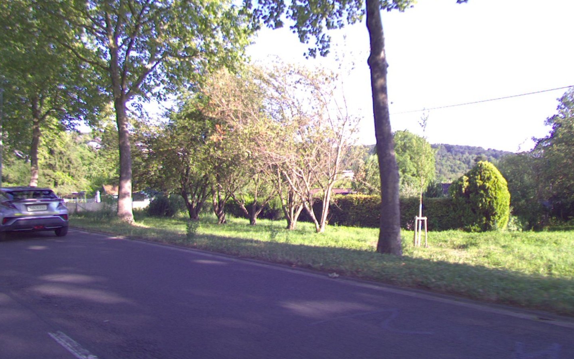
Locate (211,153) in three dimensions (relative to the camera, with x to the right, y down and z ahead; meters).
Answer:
(-4.80, -1.64, 26.34)

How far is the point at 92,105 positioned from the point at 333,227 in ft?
55.3

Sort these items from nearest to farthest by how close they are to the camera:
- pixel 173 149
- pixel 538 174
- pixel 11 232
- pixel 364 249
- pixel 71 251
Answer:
1. pixel 71 251
2. pixel 11 232
3. pixel 364 249
4. pixel 173 149
5. pixel 538 174

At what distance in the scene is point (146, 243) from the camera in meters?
10.8

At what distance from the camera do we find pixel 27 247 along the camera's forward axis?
10402mm

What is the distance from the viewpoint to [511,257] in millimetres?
14262

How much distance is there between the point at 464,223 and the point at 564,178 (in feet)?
33.0

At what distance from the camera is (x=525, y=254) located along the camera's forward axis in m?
14.5

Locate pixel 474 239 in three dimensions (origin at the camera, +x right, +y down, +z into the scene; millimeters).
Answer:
(9047, 2835, 18598)

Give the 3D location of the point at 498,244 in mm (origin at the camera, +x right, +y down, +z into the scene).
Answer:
(8936, 2681, 16213)

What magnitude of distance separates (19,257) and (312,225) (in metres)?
18.2

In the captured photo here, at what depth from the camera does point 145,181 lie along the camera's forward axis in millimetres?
32863

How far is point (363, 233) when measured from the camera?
21.6 meters

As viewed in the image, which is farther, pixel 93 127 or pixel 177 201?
pixel 177 201

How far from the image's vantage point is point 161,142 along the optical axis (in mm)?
24956

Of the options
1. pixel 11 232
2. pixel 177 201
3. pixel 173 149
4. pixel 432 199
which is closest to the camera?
pixel 11 232

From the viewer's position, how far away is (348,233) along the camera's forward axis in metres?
21.9

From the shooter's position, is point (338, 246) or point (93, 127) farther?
point (93, 127)

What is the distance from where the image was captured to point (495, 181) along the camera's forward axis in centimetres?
2161

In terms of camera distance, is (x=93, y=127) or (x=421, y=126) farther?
(x=93, y=127)

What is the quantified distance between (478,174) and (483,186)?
878mm

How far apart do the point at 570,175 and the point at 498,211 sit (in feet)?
31.1

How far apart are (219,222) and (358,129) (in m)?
12.3
